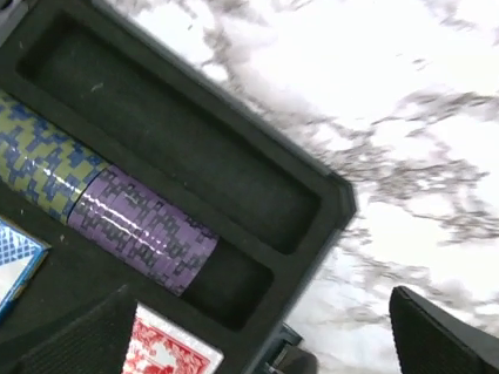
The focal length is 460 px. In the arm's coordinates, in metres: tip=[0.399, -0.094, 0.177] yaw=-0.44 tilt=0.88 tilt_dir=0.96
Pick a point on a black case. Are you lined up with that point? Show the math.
Black case: at (45, 39)
Spot straight below the gripper: (227, 269)
Offset right in the image ≈ -0.096 m
Offset up in the image ≈ 0.123 m
Image right, in the arm's axes = (cos(yaw), sin(yaw)) = (cos(-0.44), sin(-0.44)) = (0.905, -0.426)
Image up, in the arm's axes = (-sin(yaw), cos(yaw)) = (0.426, 0.905)
Move = offset right * image right + offset up * image up = -0.096 * (0.905, -0.426) + 0.123 * (0.426, 0.905) = (-0.034, 0.152) m
New position = tip + move = (0.399, -0.094) + (-0.034, 0.152) = (0.365, 0.058) m
Distance to move = sqrt((-0.034)^2 + 0.152^2) = 0.156 m
Lined up (within 0.02 m)? 0.156 >= 0.02, so no
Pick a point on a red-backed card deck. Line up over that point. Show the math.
Red-backed card deck: at (169, 365)
Spot straight below the gripper: (227, 269)
Offset right in the image ≈ -0.032 m
Offset up in the image ≈ -0.048 m
Image right, in the arm's axes = (cos(yaw), sin(yaw)) = (cos(-0.44), sin(-0.44)) = (0.905, -0.426)
Image up, in the arm's axes = (-sin(yaw), cos(yaw)) = (0.426, 0.905)
Move = offset right * image right + offset up * image up = -0.032 * (0.905, -0.426) + (-0.048) * (0.426, 0.905) = (-0.049, -0.030) m
New position = tip + move = (0.399, -0.094) + (-0.049, -0.030) = (0.350, -0.124) m
Distance to move = sqrt((-0.049)^2 + (-0.030)^2) = 0.057 m
Lined up before moving (within 0.02 m)? 0.057 >= 0.02, so no
